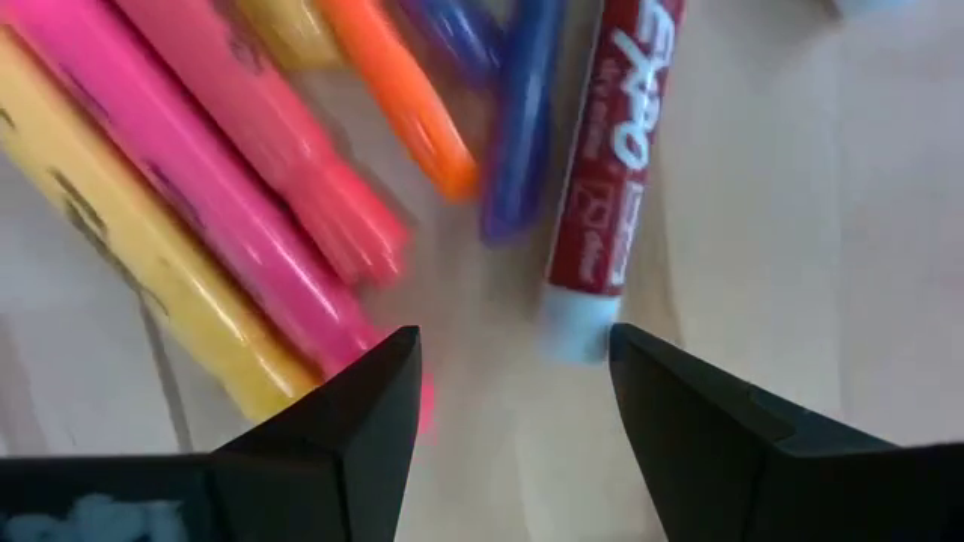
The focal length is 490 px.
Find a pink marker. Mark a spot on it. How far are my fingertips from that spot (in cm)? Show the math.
Where the fingertips would meet: pixel (525, 350), depth ~ 10.9 cm
Pink marker: pixel (241, 143), depth ~ 10.0 cm
Ahead = object depth - fingertip depth = 10.0 - 10.9 = -0.9 cm
Right of the fingertips ~ -5.9 cm
Down from the fingertips ~ -4.4 cm
Total distance = sqrt(ahead**2 + right**2 + down**2) = sqrt((-0.9)**2 + (-5.9)**2 + (-4.4)**2) = 7.4 cm
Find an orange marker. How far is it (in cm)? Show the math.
Pixel: (401, 91)
Opposite edges: (381, 106), (428, 77)
Span in the image = sqrt((428 - 381)**2 + (106 - 77)**2) = 55 px
Physical span ~ 1.2 cm
Distance from the camera = focal length * physical span / span in the image = 490 * 1.2 / 55 = 10.7 cm
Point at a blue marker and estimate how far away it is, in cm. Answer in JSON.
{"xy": [518, 128], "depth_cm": 10.8}
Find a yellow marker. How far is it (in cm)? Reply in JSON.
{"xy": [143, 247], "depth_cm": 10.1}
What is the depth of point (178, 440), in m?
0.125
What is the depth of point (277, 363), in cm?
10.9
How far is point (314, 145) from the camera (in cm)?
10.1
